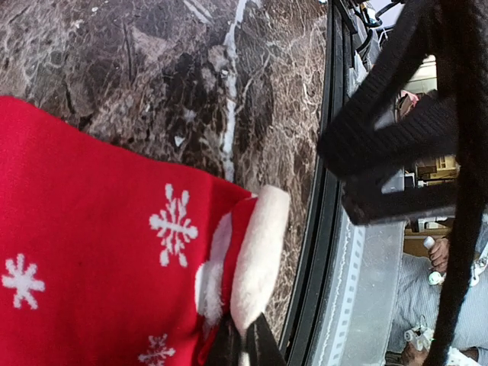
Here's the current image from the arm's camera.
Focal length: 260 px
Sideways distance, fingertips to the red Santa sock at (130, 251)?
left: 0.031 m
